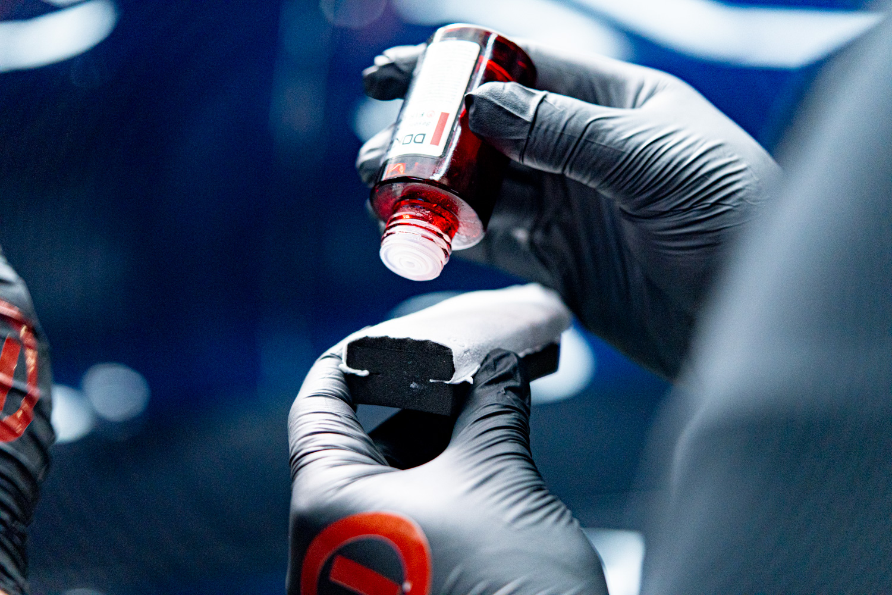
need distance the black foam block at [417, 371] to the point at [653, 217]
[A] 2.4 centimetres
[B] 10.9 centimetres
[C] 5.1 centimetres
B
Could you check which is nearer to the camera, the point at [631, 149] or the point at [256, 344]?
[A] the point at [631, 149]
[B] the point at [256, 344]
A
i need the depth for the black foam block
[A] 30.8 centimetres
[B] 55.0 centimetres
A
how far the point at [167, 501] from the point at [631, 149]
[A] 22.9 centimetres
[B] 13.8 centimetres
[C] 37.8 centimetres
[D] 8.3 centimetres
A
What's the range from the camera to the point at [167, 501]?
[A] 271.2 centimetres
[B] 72.6 centimetres
[C] 37.6 centimetres
[D] 140.3 centimetres
C
What's the camera depth reading for the point at [653, 217]?
[A] 34.7 centimetres
[B] 22.2 centimetres
A
